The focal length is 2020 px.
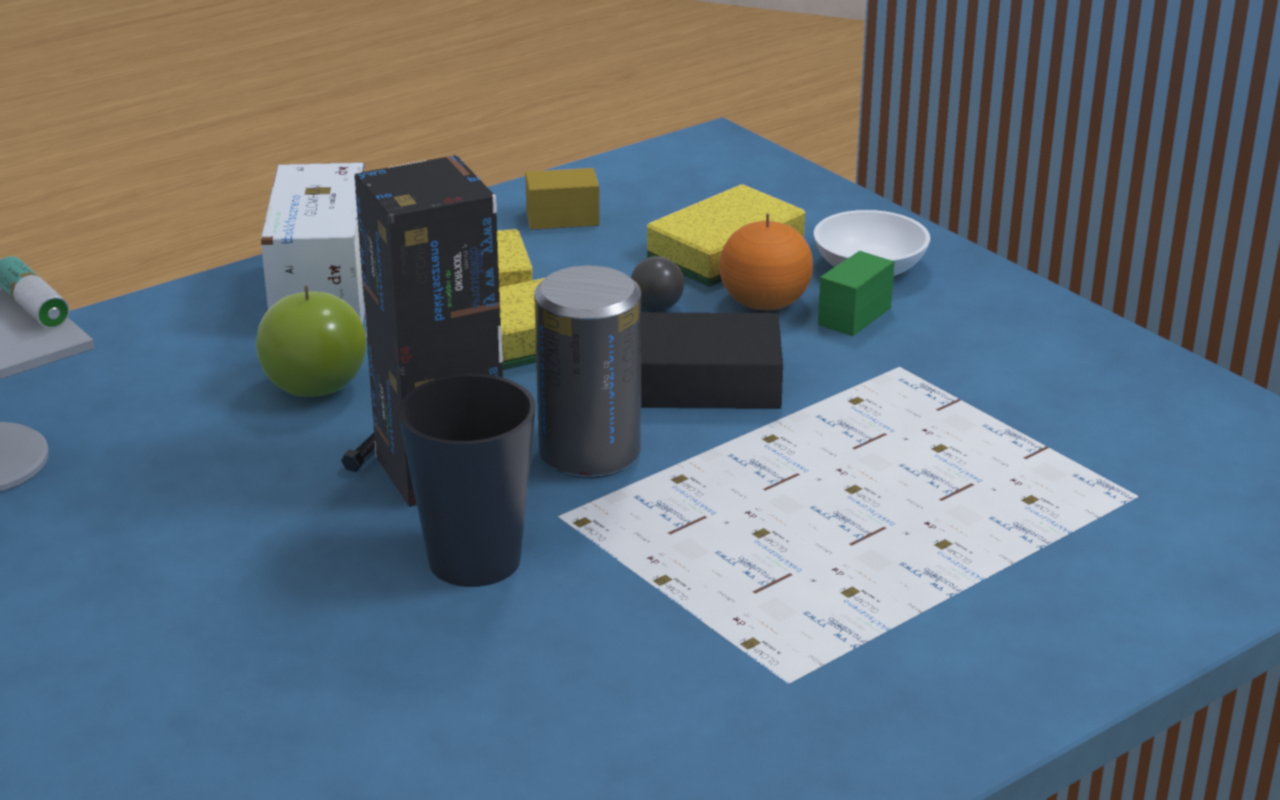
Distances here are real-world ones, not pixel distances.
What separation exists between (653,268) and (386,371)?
28.7 cm

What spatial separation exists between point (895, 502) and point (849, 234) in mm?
356

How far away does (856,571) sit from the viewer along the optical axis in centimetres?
119.7

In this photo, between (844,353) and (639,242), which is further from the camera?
(639,242)

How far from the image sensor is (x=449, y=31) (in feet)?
14.027

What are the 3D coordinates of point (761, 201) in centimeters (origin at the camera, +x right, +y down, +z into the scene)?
(9.5, -15.4, 157.2)

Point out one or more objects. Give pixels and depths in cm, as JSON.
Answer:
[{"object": "box", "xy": [313, 233], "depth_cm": 141.1}, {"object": "sponge", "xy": [712, 228], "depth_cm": 153.0}]

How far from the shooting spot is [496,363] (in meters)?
1.233

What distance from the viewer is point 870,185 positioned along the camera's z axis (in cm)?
193.3

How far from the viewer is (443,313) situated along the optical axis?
1.200m

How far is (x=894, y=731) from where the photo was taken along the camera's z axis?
1072mm

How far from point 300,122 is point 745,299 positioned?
8.343 feet

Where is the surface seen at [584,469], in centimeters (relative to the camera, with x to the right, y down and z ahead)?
(-3.5, 4.4, 127.7)

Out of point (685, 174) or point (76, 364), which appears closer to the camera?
point (76, 364)

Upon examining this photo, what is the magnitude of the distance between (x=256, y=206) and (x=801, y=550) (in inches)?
97.46

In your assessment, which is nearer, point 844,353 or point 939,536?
point 939,536

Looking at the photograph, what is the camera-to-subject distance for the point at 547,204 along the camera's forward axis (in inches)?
62.42

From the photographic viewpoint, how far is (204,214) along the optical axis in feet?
11.490
